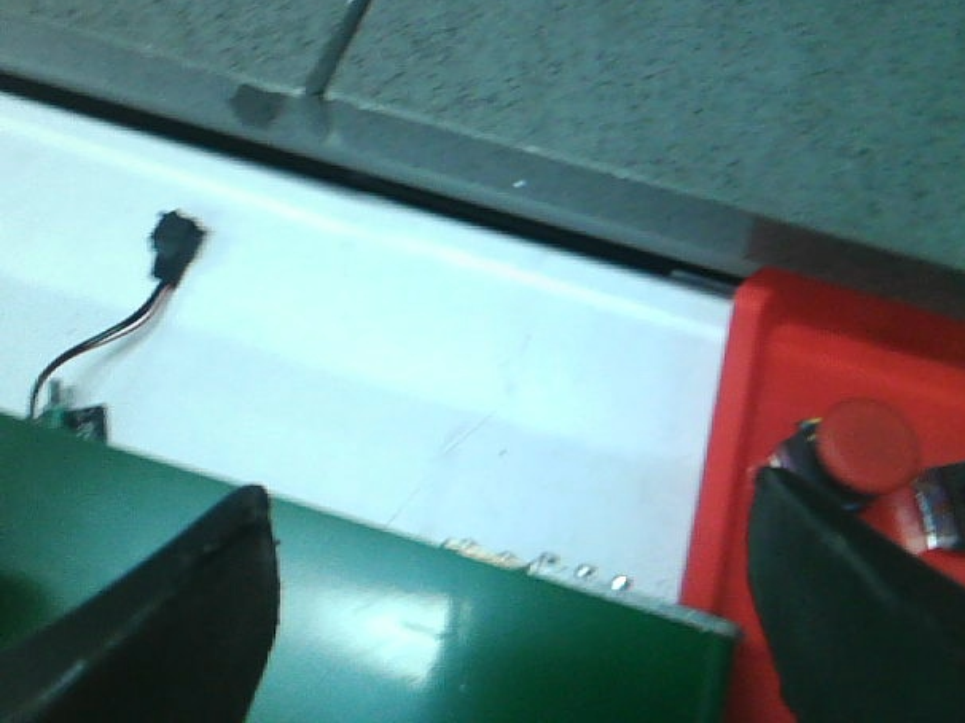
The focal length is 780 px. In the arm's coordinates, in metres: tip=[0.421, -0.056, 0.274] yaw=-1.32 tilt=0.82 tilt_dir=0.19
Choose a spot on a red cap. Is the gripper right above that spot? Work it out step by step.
Red cap: pixel (868, 448)
Spot straight below the gripper: (488, 639)
Gap right in the image ≈ 0.143 m
Gap up in the image ≈ 0.065 m
Image right, in the arm's axes = (cos(yaw), sin(yaw)) = (cos(-1.32), sin(-1.32)) = (0.248, -0.969)
Image up, in the arm's axes = (-sin(yaw), cos(yaw)) = (0.969, 0.248)
Move = gap right × image right + gap up × image up = 0.143 × (0.248, -0.969) + 0.065 × (0.969, 0.248) = (0.098, -0.122) m
New position = tip + move = (0.421, -0.056) + (0.098, -0.122) = (0.519, -0.178) m
Length of the move = √(0.098² + (-0.122)²) = 0.156 m
Lined up (within 0.02 m)? 0.156 ≥ 0.02, so no
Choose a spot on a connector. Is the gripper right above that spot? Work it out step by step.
Connector: pixel (179, 236)
Spot straight below the gripper: (488, 639)
Gap right in the image ≈ -0.157 m
Gap up in the image ≈ 0.197 m
Image right, in the arm's axes = (cos(yaw), sin(yaw)) = (cos(-1.32), sin(-1.32)) = (0.248, -0.969)
Image up, in the arm's axes = (-sin(yaw), cos(yaw)) = (0.969, 0.248)
Move = gap right × image right + gap up × image up = -0.157 × (0.248, -0.969) + 0.197 × (0.969, 0.248) = (0.152, 0.201) m
New position = tip + move = (0.421, -0.056) + (0.152, 0.201) = (0.573, 0.145) m
Length of the move = √(0.152² + 0.201²) = 0.252 m
Lined up (within 0.02 m)? 0.252 ≥ 0.02, so no
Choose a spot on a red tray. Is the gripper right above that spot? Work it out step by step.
Red tray: pixel (812, 344)
Spot straight below the gripper: (488, 639)
Gap right in the image ≈ 0.164 m
Gap up in the image ≈ 0.140 m
Image right, in the arm's axes = (cos(yaw), sin(yaw)) = (cos(-1.32), sin(-1.32)) = (0.248, -0.969)
Image up, in the arm's axes = (-sin(yaw), cos(yaw)) = (0.969, 0.248)
Move = gap right × image right + gap up × image up = 0.164 × (0.248, -0.969) + 0.140 × (0.969, 0.248) = (0.176, -0.124) m
New position = tip + move = (0.421, -0.056) + (0.176, -0.124) = (0.597, -0.180) m
Length of the move = √(0.176² + (-0.124)²) = 0.215 m
Lined up (within 0.02 m)? 0.215 ≥ 0.02, so no
